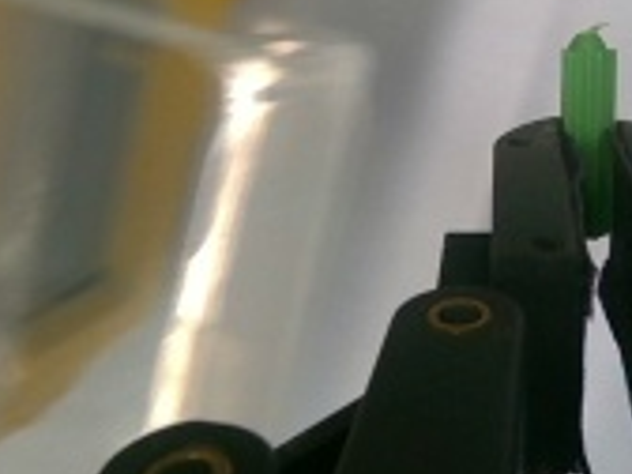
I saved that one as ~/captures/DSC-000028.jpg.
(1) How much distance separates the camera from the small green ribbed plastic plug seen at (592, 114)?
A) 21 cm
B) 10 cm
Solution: B
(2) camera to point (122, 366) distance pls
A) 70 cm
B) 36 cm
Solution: B
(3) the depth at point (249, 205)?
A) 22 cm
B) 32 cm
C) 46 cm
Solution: B
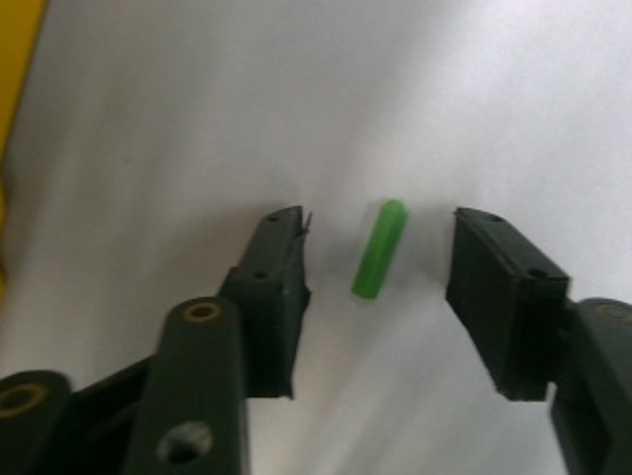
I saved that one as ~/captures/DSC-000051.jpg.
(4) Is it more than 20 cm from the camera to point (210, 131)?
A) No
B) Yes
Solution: A
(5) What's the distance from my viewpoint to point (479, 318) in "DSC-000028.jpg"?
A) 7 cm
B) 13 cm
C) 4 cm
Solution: A
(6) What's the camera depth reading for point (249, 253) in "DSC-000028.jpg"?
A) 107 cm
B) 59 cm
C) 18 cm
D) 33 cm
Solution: D
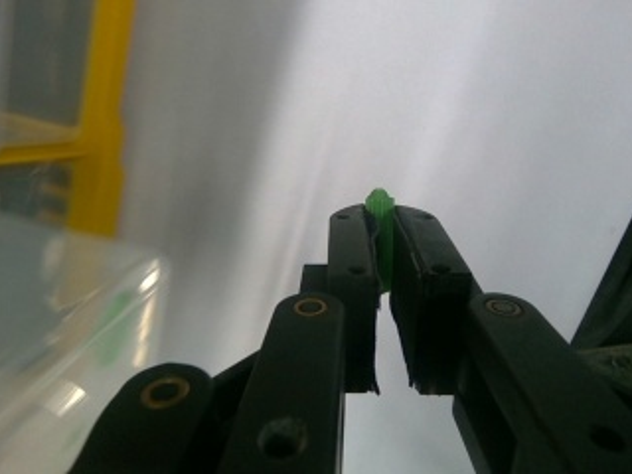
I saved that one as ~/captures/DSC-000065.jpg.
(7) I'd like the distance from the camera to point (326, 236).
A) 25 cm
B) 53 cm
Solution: A
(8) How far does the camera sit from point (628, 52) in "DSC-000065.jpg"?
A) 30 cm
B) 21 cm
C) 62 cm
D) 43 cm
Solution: B
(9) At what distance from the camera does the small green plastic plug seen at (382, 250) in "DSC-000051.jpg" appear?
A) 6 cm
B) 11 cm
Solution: B
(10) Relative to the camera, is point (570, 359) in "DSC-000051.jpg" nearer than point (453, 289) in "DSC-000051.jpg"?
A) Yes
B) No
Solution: A
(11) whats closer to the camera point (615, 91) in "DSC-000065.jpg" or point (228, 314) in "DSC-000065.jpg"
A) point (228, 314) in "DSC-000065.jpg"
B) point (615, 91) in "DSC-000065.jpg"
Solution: B
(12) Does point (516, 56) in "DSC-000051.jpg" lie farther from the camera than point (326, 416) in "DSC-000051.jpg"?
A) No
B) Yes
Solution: A
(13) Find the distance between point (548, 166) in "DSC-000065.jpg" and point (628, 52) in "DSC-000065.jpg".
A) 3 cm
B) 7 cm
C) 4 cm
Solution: B
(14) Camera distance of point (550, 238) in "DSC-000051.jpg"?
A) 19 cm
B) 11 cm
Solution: B
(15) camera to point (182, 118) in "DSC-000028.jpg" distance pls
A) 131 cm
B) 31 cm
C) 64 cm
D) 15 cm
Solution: B
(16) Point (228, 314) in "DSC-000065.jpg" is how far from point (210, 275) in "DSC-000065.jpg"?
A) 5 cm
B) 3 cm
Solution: B
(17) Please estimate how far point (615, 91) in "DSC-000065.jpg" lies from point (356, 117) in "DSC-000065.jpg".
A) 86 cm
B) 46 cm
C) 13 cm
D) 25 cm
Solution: C
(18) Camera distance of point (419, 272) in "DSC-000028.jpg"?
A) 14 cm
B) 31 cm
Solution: B
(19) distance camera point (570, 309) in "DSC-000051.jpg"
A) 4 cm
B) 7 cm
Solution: B
